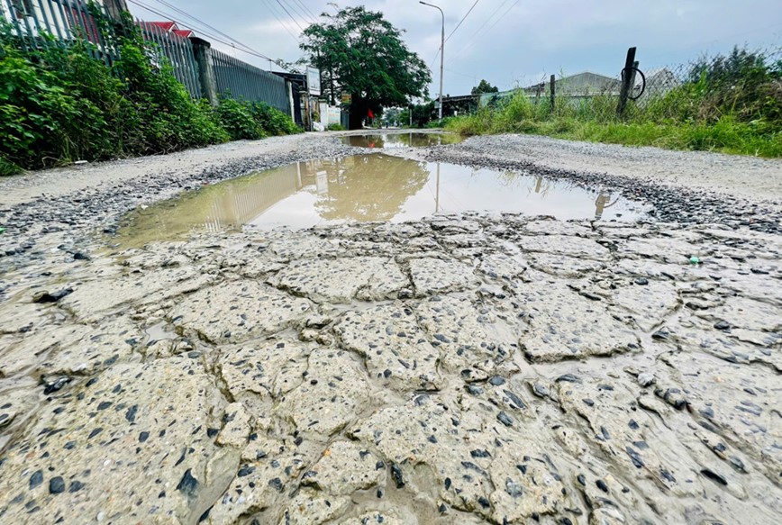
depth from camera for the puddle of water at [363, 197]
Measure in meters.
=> 2.24
